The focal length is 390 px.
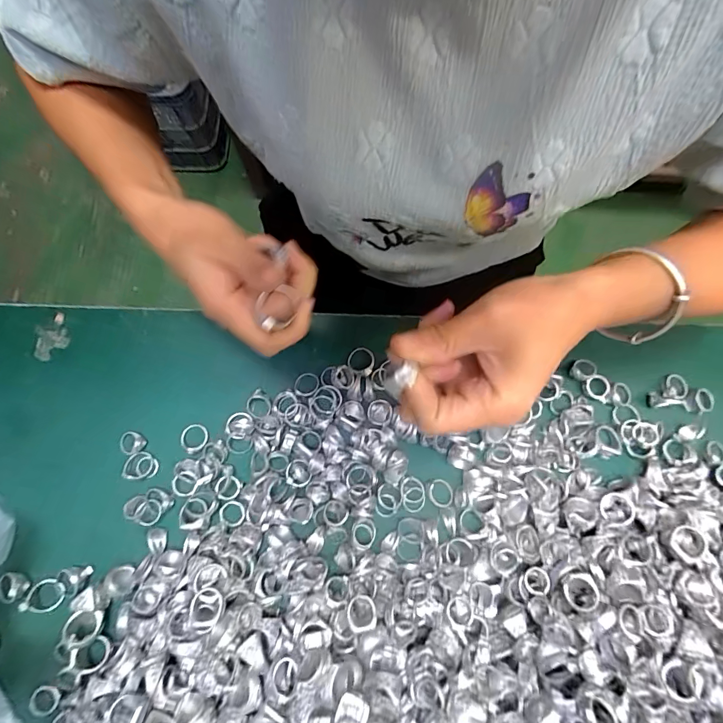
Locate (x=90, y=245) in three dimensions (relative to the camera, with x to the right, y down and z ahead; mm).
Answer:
(-815, -349, 1174)

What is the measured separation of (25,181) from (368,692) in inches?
61.67

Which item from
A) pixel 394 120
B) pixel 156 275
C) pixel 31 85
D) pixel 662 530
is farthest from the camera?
pixel 156 275

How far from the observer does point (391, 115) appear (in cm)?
20.9

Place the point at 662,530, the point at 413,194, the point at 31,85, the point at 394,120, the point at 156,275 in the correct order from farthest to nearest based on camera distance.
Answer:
the point at 156,275 → the point at 662,530 → the point at 31,85 → the point at 413,194 → the point at 394,120

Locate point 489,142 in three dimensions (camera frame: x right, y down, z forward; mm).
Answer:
(68, -116, 208)

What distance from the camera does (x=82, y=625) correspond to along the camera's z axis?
33.5 centimetres

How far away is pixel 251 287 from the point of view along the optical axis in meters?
0.23

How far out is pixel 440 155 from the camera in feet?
0.72

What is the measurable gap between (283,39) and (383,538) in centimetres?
35.9

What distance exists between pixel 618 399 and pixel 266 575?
35.8 cm

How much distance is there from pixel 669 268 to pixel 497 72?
0.14 metres

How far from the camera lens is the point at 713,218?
245 mm

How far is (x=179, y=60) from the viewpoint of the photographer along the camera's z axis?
0.24m

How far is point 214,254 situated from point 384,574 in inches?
11.43

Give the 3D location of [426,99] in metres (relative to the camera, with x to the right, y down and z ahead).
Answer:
(0.033, -0.136, 0.203)

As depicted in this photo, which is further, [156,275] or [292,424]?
[156,275]

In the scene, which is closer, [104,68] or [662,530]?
[104,68]

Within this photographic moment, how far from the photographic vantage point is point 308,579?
0.31 meters

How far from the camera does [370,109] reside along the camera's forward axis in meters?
0.21

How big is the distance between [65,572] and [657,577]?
49.1 cm

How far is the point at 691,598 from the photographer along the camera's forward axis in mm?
297

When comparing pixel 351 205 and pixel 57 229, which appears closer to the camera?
pixel 351 205
